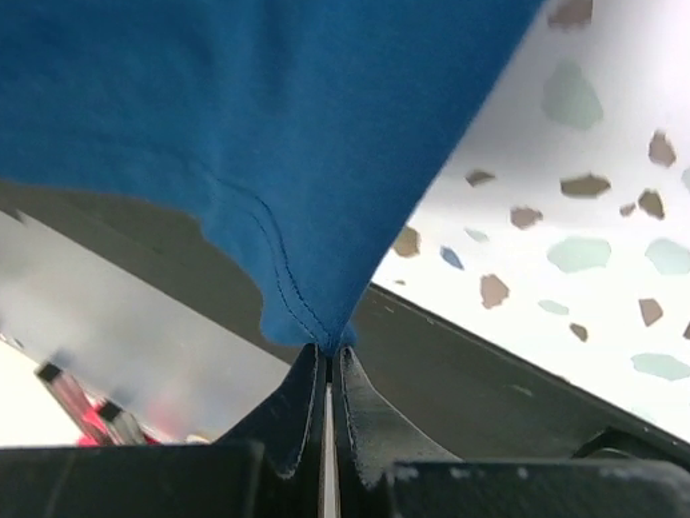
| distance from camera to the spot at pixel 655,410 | 8 inches |
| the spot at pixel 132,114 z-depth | 8 inches |
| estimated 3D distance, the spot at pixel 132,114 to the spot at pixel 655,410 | 9 inches |
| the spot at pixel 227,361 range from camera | 15 inches |
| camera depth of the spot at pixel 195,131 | 8 inches |
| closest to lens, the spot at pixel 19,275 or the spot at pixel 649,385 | the spot at pixel 649,385 |
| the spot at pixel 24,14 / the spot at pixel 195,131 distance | 3 inches |
